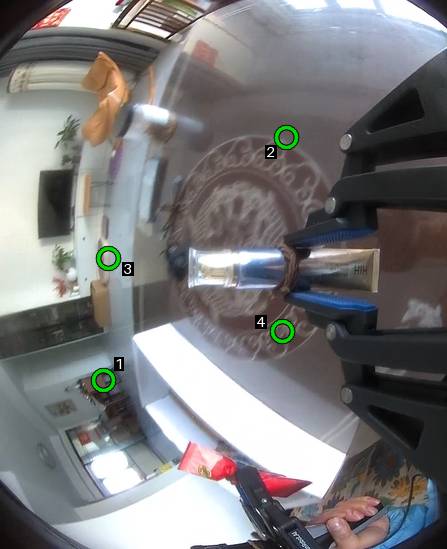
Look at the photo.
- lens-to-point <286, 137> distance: 0.23 m.
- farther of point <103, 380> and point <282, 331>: Point <103, 380>.
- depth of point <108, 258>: 2.34 m.
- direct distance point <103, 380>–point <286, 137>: 4.79 m.
